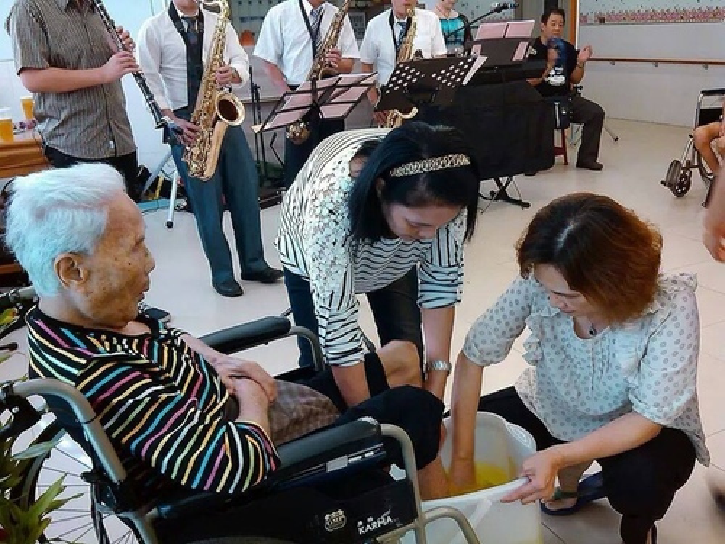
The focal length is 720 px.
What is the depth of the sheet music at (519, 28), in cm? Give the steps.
Edges: (506, 28), (534, 29)
Physical size: about 17.1 cm
Size in pixels = sqrt((534 - 506)^2 + (29 - 28)^2) = 28 px
Distance = focal length * physical size / size in pixels = 720 * 17.1 / 28 = 439.7 cm
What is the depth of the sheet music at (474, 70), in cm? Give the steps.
Edges: (485, 55), (462, 85)
Physical size: about 18.5 cm
Size in pixels = sqrt((485 - 462)^2 + (85 - 55)^2) = 38 px
Distance = focal length * physical size / size in pixels = 720 * 18.5 / 38 = 350.5 cm
